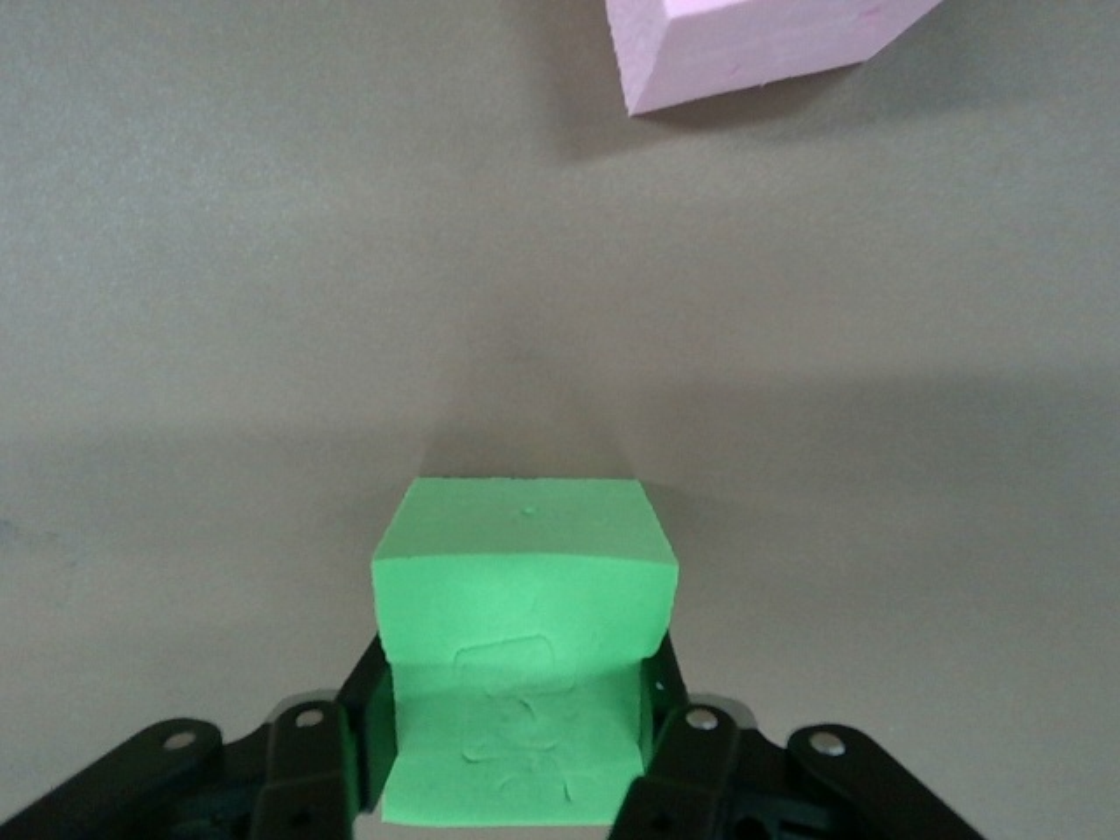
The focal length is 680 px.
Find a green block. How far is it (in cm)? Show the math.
Position in the image: (522, 590)
Opposite edges: (387, 651), (653, 651)
Size in the image = 653 - 387 = 266 px
True size: about 5.3 cm
Distance = focal length * true size / size in the image = 680 * 5.3 / 266 = 13.5 cm
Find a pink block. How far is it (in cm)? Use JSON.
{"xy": [683, 51], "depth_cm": 13.1}
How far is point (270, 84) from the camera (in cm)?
16.7
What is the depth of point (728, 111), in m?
0.17
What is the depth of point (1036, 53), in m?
0.17
